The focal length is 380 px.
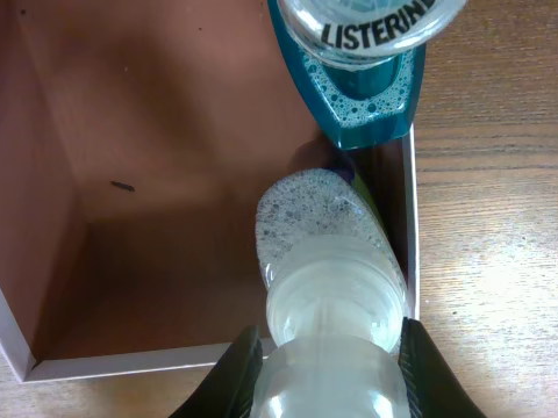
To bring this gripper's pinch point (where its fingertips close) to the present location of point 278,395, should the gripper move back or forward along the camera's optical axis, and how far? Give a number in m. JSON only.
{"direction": "back", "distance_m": 0.024}

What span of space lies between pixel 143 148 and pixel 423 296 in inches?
8.50

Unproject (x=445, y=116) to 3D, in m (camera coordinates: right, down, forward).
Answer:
(0.103, -0.057, 0.223)

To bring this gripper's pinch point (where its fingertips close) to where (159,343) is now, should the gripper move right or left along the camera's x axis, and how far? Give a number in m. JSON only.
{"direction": "left", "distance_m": 0.069}

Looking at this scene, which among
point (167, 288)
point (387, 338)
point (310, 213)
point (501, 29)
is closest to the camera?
point (387, 338)

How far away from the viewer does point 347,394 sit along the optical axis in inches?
2.60

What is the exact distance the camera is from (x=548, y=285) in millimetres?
256

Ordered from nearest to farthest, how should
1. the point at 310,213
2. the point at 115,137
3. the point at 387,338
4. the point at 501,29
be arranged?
1. the point at 387,338
2. the point at 310,213
3. the point at 501,29
4. the point at 115,137

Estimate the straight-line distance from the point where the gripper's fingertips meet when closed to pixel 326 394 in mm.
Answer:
28

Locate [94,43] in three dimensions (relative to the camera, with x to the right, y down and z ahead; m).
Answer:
(-0.105, -0.095, 0.224)

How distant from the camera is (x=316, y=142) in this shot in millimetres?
232

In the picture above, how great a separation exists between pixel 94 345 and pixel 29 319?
3.4 cm

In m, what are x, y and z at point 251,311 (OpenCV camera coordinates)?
(-0.015, 0.060, 0.220)

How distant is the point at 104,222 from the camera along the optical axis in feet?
0.854

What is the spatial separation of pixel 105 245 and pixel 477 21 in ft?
0.894

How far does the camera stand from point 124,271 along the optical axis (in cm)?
27.0

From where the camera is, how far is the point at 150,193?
0.252m

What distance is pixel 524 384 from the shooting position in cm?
28.7

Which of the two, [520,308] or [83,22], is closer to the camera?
[83,22]

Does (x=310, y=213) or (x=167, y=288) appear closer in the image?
(x=310, y=213)

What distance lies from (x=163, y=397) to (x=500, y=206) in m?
0.295

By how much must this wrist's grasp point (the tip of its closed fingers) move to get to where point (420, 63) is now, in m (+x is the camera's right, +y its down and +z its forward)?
(0.029, -0.073, 0.001)

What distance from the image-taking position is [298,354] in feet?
0.242

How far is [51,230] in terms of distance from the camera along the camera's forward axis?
22.9cm

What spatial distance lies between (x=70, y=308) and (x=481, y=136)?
0.271 m

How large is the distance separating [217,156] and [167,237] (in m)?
0.067
